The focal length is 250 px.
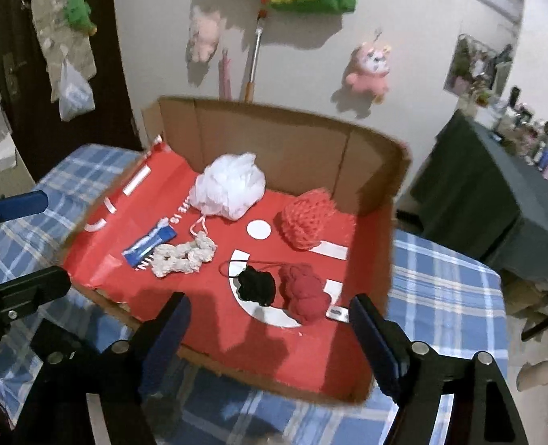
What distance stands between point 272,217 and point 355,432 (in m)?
0.289

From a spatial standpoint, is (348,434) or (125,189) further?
(125,189)

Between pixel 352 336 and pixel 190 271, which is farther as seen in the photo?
pixel 190 271

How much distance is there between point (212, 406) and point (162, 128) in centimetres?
38.2

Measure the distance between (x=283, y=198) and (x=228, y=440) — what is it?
1.053ft

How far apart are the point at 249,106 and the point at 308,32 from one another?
0.850 m

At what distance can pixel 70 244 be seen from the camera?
0.746 ft

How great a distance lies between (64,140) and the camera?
3.037ft

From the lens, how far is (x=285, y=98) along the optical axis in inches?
42.66

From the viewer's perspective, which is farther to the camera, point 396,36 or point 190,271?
point 396,36

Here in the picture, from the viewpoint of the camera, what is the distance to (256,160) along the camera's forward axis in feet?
1.138

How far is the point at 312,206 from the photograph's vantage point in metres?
0.299

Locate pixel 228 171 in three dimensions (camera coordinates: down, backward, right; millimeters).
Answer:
(-64, -307, -58)

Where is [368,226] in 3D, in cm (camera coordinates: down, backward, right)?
(0.5, -32.6, 13.0)

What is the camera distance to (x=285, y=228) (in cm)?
31.2

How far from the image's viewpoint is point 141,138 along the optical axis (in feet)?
5.122

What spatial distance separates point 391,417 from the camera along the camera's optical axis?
7.06 inches

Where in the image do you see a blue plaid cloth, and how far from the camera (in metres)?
[444, 279], 0.293 metres
